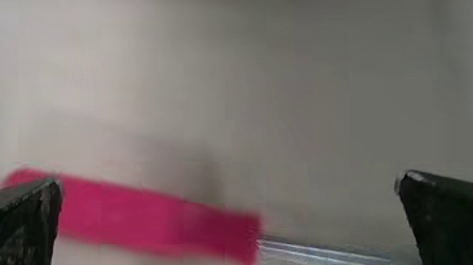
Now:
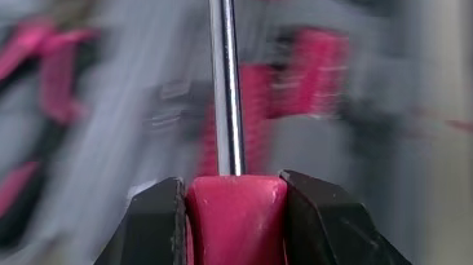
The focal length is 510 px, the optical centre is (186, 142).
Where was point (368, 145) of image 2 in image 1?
out of view
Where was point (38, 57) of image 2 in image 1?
out of view
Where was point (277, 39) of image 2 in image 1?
out of view
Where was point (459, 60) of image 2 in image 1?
out of view
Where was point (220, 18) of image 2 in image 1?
out of view
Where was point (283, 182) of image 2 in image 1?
on the gripper
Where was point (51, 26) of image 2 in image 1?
out of view
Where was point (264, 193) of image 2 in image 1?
moved
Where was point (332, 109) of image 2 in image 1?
out of view
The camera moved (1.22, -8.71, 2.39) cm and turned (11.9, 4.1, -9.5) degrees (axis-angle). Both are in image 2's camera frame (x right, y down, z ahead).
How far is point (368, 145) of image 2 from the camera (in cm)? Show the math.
In image 1: out of view, so can't triangulate
Depth by eye ≈ 19.9 cm
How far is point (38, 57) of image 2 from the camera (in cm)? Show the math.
In image 1: out of view, so can't triangulate
Depth by eye ≈ 20.9 cm
